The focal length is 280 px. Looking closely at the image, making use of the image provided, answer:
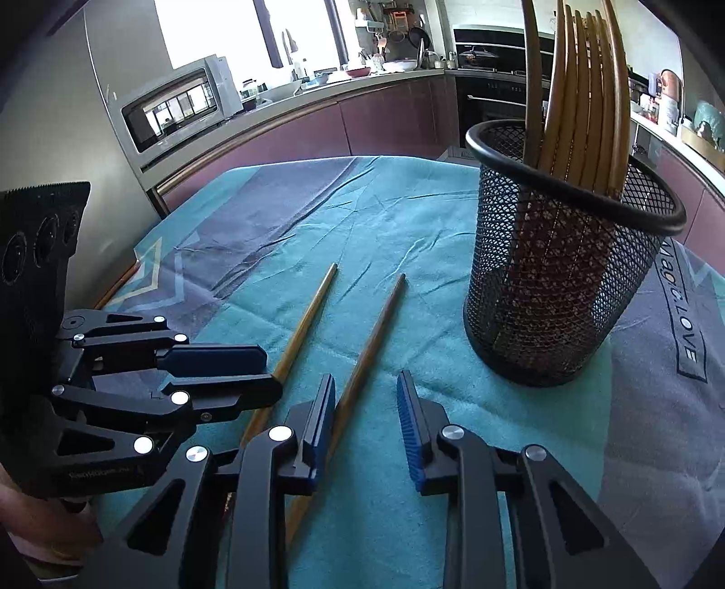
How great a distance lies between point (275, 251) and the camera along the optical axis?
0.199 meters

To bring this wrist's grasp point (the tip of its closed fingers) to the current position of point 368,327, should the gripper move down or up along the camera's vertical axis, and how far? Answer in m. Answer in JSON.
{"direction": "up", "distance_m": 0.029}

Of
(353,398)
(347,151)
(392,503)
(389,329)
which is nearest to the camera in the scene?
(392,503)

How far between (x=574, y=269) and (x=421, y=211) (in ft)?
0.501

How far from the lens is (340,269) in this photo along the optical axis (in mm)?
173

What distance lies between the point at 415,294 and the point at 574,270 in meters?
0.093

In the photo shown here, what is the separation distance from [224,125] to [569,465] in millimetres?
759

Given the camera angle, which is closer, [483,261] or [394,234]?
[483,261]

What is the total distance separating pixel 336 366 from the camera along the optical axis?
129 millimetres

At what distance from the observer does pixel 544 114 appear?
76 mm

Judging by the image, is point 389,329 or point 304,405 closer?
point 304,405

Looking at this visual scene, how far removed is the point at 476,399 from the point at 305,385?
0.077 meters

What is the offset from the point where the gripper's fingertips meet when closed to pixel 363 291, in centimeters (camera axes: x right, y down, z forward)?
(-0.2, -4.9, 2.7)

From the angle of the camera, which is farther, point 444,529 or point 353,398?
point 353,398

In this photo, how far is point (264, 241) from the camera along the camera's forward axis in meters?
0.212

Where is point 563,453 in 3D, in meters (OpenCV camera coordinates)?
(0.081, 0.057, 0.080)

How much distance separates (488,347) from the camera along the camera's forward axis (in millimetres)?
112

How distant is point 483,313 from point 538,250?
4.4 cm

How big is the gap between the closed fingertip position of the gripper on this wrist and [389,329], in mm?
32

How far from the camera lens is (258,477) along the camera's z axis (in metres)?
0.057

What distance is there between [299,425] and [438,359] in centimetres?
6.8

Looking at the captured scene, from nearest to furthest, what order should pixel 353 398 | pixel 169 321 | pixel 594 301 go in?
pixel 594 301
pixel 353 398
pixel 169 321

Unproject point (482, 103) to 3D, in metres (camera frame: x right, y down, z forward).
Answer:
(0.822, -1.452, 1.391)

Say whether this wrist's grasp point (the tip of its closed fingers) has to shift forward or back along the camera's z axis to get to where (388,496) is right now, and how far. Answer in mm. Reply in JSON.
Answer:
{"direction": "back", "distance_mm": 42}

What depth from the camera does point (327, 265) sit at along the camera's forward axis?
17.7cm

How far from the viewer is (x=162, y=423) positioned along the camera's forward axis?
0.070 meters

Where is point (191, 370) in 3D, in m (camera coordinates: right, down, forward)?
(-0.082, 0.027, 0.112)
